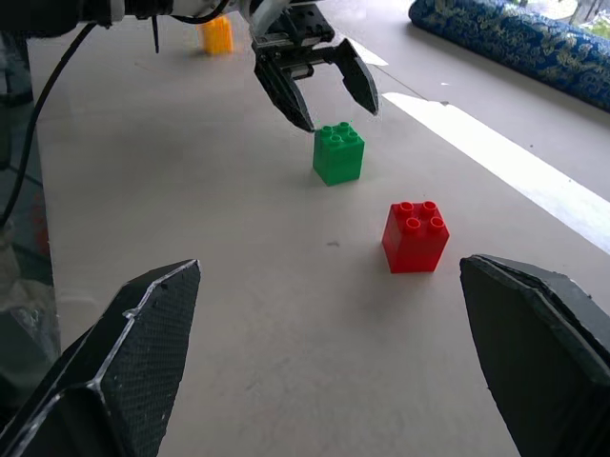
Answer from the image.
The image puts pixel [418, 17] at a depth of 59.7 cm.
Pixel [356, 435] has a depth from the camera of 18.0 cm.
From where the picture was taken, pixel [132, 284] is about 7.8 cm away.
In this photo, of pixel [375, 318] and pixel [136, 355], the one closer to the camera is pixel [136, 355].
